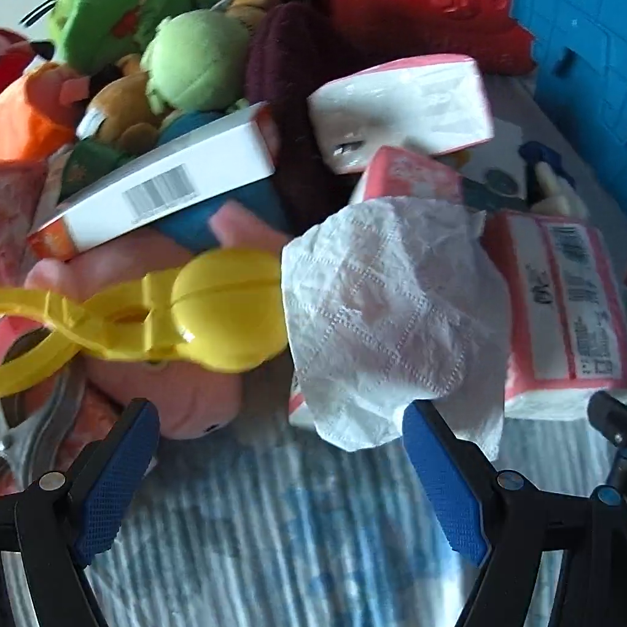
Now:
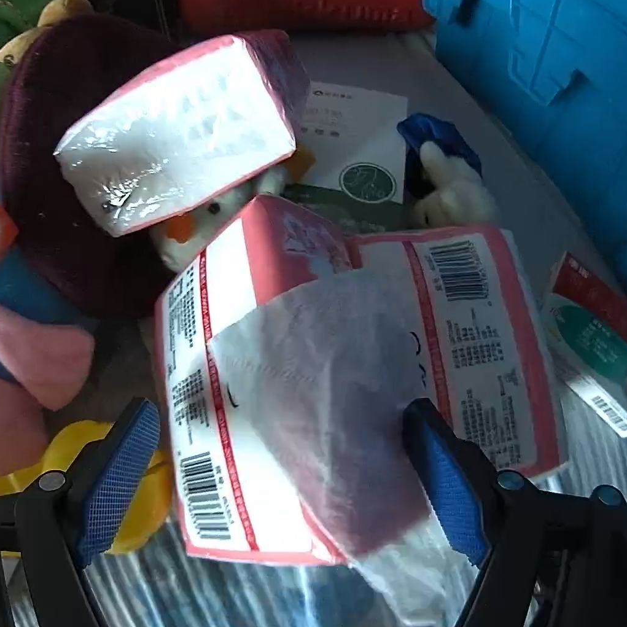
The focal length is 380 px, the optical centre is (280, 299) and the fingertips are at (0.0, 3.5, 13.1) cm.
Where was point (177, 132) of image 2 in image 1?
[415, 108]
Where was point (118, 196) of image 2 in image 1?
[353, 142]
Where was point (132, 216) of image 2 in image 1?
[360, 159]
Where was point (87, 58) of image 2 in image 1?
[311, 38]
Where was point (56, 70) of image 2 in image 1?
[297, 38]
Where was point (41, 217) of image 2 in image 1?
[297, 141]
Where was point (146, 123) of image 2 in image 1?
[394, 95]
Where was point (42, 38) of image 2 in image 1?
[281, 12]
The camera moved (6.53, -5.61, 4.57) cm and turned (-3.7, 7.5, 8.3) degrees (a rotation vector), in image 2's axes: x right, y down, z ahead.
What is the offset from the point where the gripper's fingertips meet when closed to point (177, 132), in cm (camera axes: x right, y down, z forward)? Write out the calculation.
In image 1: (415, 108)
Lens distortion: too large to triangulate
Depth by eye ≈ 11.2 cm
Right of the camera ≈ -3.4 cm
Down from the camera ≈ -5.4 cm
Offset = (right, down, depth) - fingertips = (-3.4, -5.4, 11.2) - (0.0, 3.5, 13.1) = (-3.4, -8.9, -1.9) cm
Would closing now pinch that exact spot? no
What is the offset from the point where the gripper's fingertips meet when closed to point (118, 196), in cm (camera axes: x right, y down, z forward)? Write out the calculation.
In image 1: (353, 142)
Lens distortion: too large to triangulate
Depth by eye ≈ 13.2 cm
Right of the camera ≈ -6.2 cm
Down from the camera ≈ -3.9 cm
Offset = (right, down, depth) - fingertips = (-6.2, -3.9, 13.2) - (0.0, 3.5, 13.1) = (-6.2, -7.4, 0.1) cm
Would closing now pinch that exact spot? no
